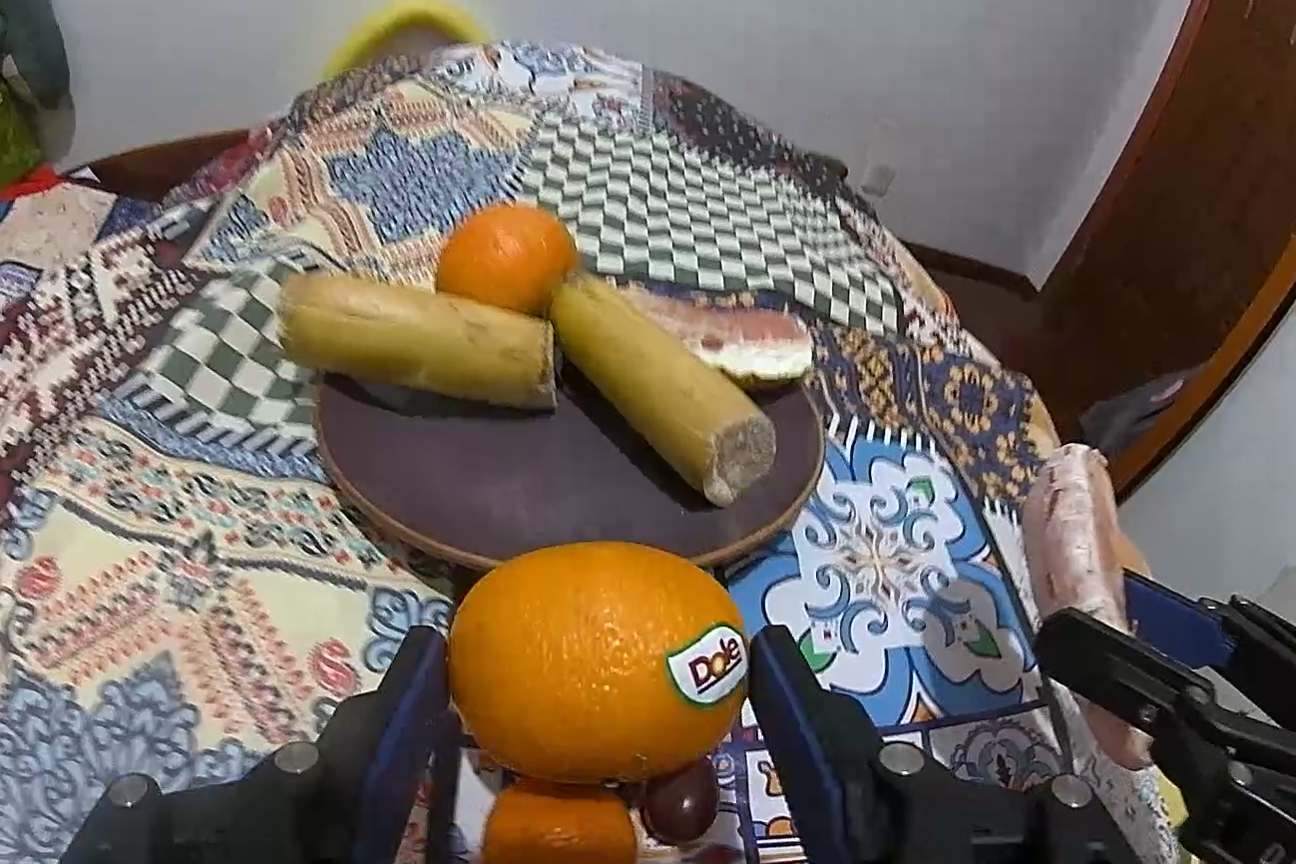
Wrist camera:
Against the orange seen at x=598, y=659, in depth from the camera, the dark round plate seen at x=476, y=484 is farther.
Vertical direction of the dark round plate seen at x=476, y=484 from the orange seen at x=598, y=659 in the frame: up
